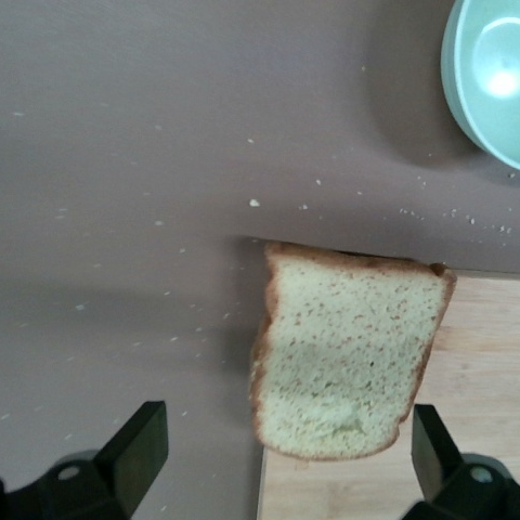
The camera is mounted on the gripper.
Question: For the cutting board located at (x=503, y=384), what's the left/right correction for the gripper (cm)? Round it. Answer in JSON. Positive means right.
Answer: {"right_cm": 15}

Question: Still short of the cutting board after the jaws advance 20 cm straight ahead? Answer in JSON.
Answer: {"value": false}

